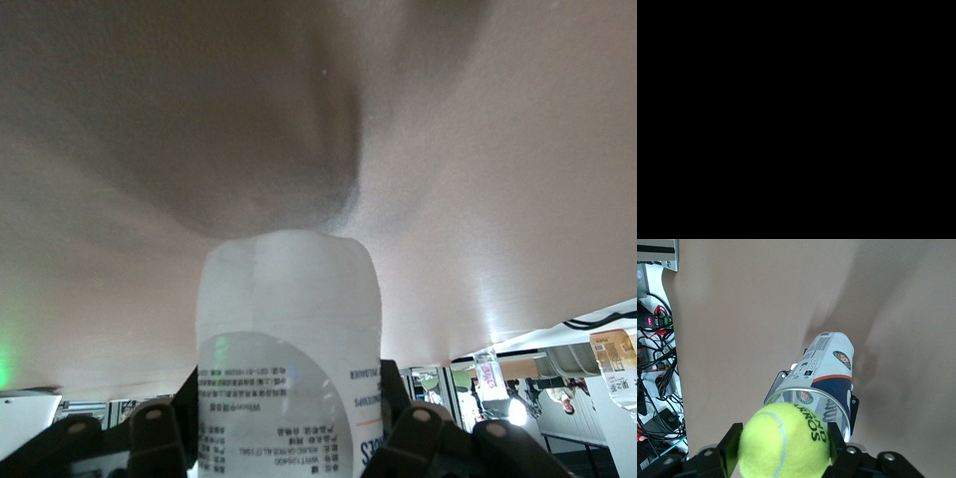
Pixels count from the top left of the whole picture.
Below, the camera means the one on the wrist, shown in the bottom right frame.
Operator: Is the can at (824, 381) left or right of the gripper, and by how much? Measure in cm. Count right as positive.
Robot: 3.5
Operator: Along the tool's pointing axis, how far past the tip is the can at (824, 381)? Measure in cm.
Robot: 1.4
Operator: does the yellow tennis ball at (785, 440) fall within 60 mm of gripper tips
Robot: yes
